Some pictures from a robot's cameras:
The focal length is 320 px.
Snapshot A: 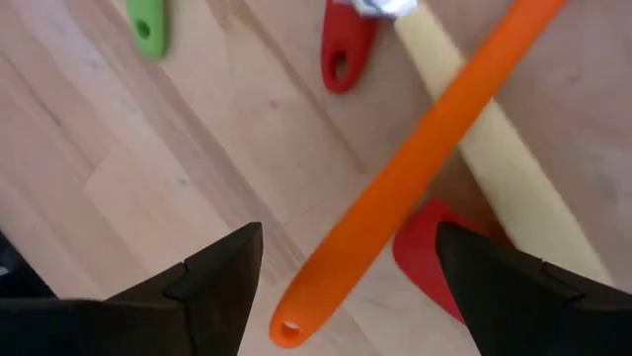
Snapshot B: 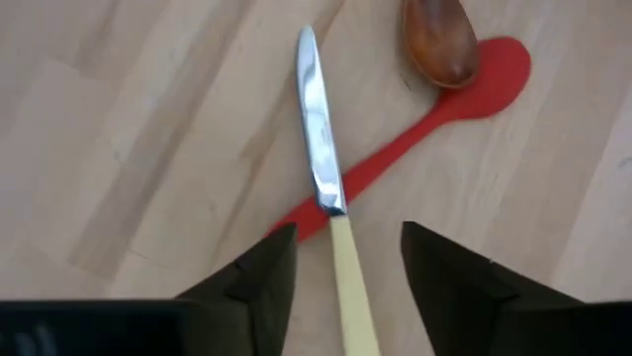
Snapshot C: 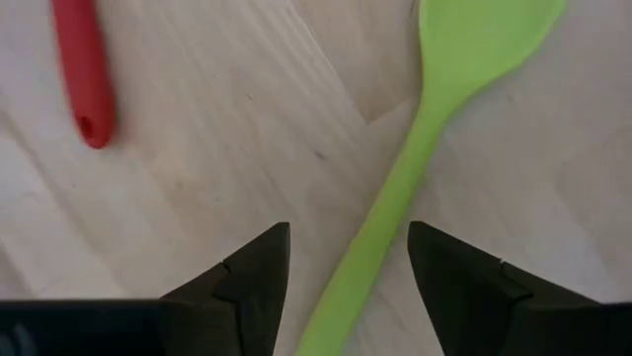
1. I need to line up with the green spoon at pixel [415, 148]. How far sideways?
Right by 0.025 meters.
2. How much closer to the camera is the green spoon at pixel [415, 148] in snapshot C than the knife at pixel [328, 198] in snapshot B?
0.060 meters.
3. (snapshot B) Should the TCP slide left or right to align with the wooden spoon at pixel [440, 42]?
Right.
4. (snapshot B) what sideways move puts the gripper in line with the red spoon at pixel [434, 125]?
Right by 0.058 meters.
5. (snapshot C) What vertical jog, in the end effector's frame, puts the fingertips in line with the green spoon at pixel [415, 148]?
Up by 0.026 meters.
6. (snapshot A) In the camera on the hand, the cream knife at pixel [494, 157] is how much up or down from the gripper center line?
Up by 0.028 meters.
